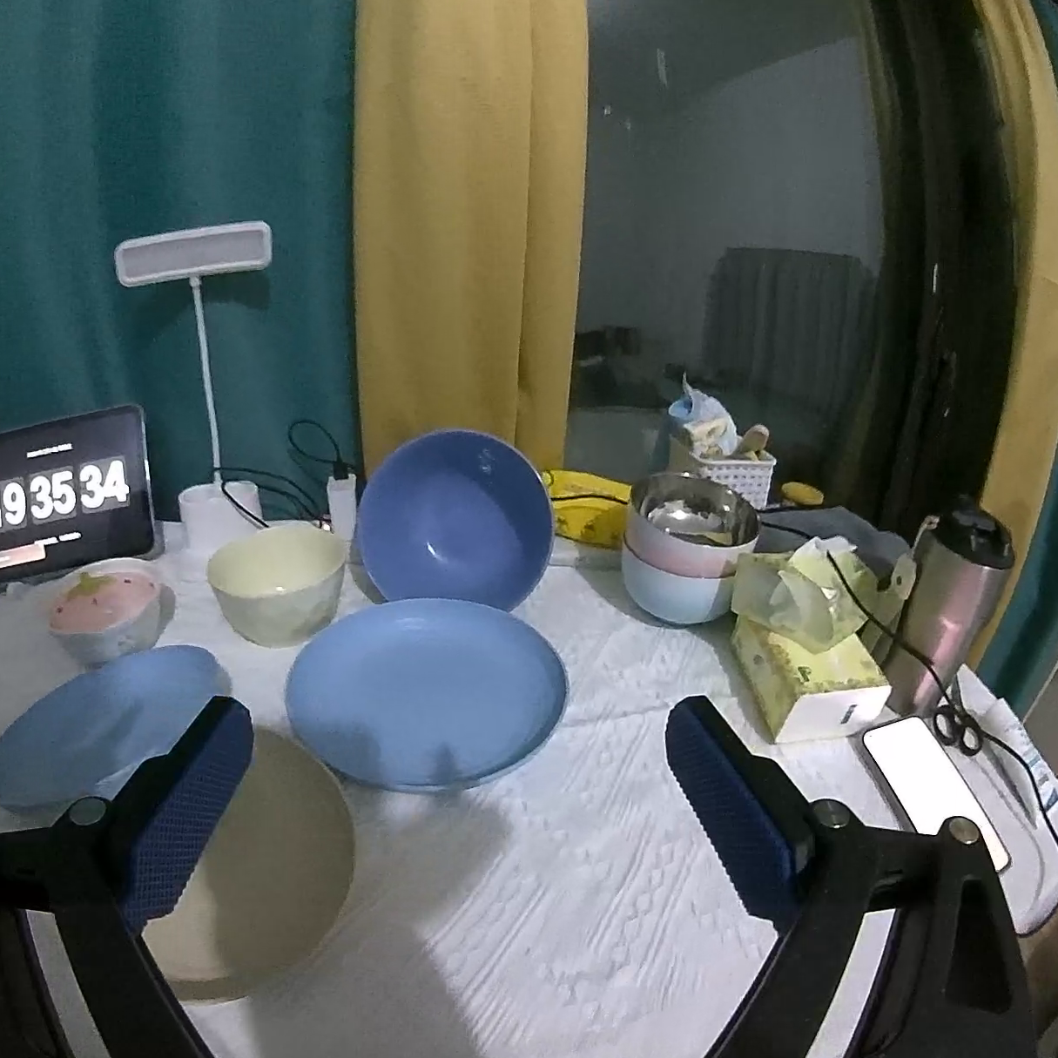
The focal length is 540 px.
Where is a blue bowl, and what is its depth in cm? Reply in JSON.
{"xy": [454, 509], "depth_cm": 53.4}
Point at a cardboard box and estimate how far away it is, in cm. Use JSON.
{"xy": [825, 694], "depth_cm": 28.7}
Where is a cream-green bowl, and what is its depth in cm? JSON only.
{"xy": [299, 600], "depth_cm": 39.7}
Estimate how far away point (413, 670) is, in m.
0.402
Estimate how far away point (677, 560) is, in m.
0.394
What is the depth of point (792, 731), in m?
0.305
